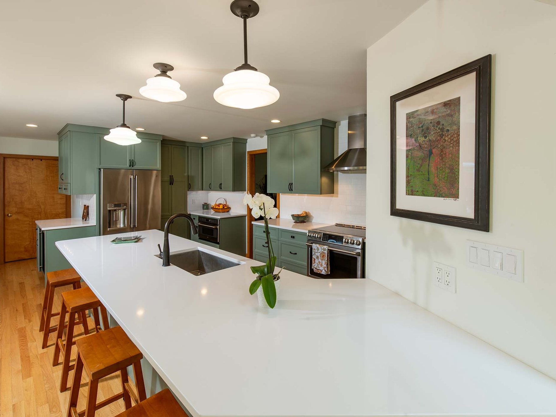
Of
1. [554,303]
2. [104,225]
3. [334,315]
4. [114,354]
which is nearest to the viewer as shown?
[554,303]

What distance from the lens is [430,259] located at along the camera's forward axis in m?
1.33

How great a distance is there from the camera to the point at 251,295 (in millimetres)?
1533

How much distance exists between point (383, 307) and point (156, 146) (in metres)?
4.66

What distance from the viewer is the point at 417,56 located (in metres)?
1.41

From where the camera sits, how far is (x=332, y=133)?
155 inches

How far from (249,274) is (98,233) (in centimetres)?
354

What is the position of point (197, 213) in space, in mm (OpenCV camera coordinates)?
(-1521, 96, 5614)

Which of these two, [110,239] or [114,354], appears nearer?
[114,354]

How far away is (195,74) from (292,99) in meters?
1.01

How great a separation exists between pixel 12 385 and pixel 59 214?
4.78 meters

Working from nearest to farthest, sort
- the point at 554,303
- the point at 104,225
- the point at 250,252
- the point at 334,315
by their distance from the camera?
the point at 554,303 → the point at 334,315 → the point at 104,225 → the point at 250,252

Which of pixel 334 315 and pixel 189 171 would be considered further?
pixel 189 171

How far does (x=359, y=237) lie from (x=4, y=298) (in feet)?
14.7

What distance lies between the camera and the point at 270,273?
1409 mm

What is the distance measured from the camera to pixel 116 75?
91.7 inches

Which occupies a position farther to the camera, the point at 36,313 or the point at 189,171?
the point at 189,171

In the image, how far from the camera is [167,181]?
18.1 ft

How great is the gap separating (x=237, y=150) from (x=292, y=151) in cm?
157

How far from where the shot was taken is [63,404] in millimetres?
2028

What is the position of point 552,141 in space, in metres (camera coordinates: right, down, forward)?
(0.82, -0.20, 0.86)

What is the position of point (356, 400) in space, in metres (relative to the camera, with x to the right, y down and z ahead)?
(0.21, 0.51, 0.78)

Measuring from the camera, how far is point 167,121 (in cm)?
401
